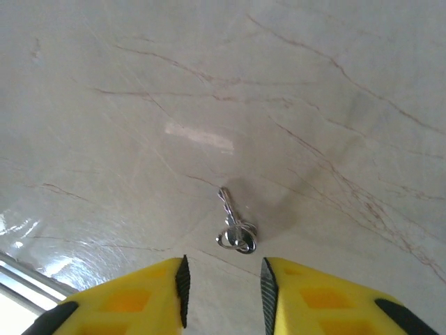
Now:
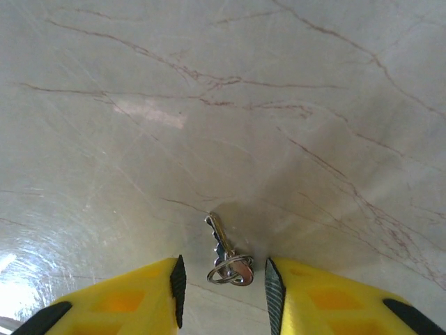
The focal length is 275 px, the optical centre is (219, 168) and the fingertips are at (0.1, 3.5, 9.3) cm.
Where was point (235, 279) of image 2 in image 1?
[241, 247]
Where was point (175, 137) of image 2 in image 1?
[195, 125]
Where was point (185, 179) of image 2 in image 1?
[203, 159]
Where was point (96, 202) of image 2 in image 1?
[138, 180]
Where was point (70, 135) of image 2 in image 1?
[123, 126]
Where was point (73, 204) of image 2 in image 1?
[122, 181]
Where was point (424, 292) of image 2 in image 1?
[404, 263]
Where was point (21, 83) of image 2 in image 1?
[94, 88]
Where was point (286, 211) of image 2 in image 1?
[280, 185]
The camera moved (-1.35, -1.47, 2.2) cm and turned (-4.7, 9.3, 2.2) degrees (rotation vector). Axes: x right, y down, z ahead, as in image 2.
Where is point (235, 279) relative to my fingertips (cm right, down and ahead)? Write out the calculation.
In image 1: (241, 247)
Lens distortion: small
Corrected for the turn = (241, 247) rotated by (4.7, -9.3, -2.2) degrees = (199, 223)
Parallax in y = 223 − 279 = -56 px
Pixels from centre = 223 − 168 = 55 px
Depth = (focal length × move down − pixels from centre × move ahead) ÷ parallax = (275 × (-1.47) − 55 × 2.2) ÷ (-56) = (-404.25 − 121) ÷ (-56) = -525.25 ÷ (-56) = 9.4 cm
Right of the camera = (x − centre x) × depth ÷ focal length = (235 − 219) × 9.4 ÷ 275 = 0.5 cm
Down from the camera = (y − centre y) × depth ÷ focal length = (279 − 168) × 9.4 ÷ 275 = 3.8 cm
Offset = (right, down, depth) − fingertips = (0.5, 3.8, 9.4) − (0.1, 3.5, 9.3) = (0.4, 0.3, 0.1) cm
Would closing now pinch that exact spot? yes
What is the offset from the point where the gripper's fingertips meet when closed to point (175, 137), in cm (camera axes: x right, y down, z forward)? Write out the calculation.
In image 1: (195, 125)
Lens distortion: small
Corrected for the turn = (195, 125) rotated by (4.7, -9.3, -2.2) degrees = (146, 102)
Parallax in y = 102 − 137 = -35 px
Pixels from centre = 102 − 168 = -66 px
Depth = (focal length × move down − pixels from centre × move ahead) ÷ parallax = (275 × (-1.47) − (-66) × 2.2) ÷ (-35) = (-404.25 − (-145.2)) ÷ (-35) = -259.05 ÷ (-35) = 7.4 cm
Right of the camera = (x − centre x) × depth ÷ focal length = (175 − 219) × 7.4 ÷ 275 = -1.2 cm
Down from the camera = (y − centre y) × depth ÷ focal length = (137 − 168) × 7.4 ÷ 275 = -0.8 cm
Offset = (right, down, depth) − fingertips = (-1.2, -0.8, 7.4) − (0.1, 3.5, 9.3) = (-1.3, -4.3, -1.9) cm
Would closing now pinch that exact spot? no
